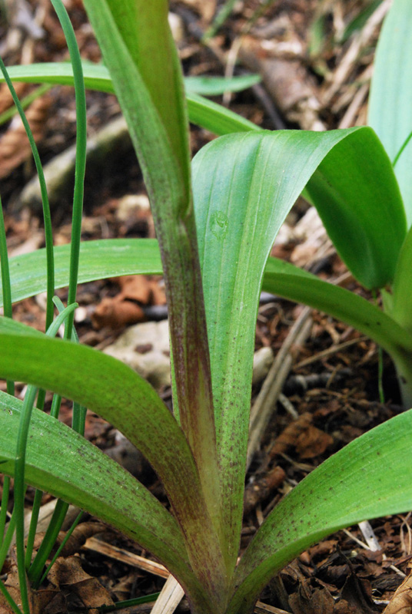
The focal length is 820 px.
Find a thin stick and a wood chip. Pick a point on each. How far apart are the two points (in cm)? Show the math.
Thin stick: at (275, 382), depth ≈ 32.8 cm
Wood chip: at (126, 557), depth ≈ 26.0 cm
Offset in the image plane ≈ 7.2 cm
Depth offset = 32.8 - 26.0 = 6.8 cm
Straight-line distance = sqrt(offset in the image plane^2 + depth offset^2) = sqrt(7.2^2 + 6.8^2) = 9.9 cm
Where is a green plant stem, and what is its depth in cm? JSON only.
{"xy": [47, 543], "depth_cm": 22.5}
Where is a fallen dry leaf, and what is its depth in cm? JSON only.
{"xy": [128, 302], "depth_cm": 40.8}
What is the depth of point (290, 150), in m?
0.240
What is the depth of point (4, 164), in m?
0.526
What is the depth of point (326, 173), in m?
0.262
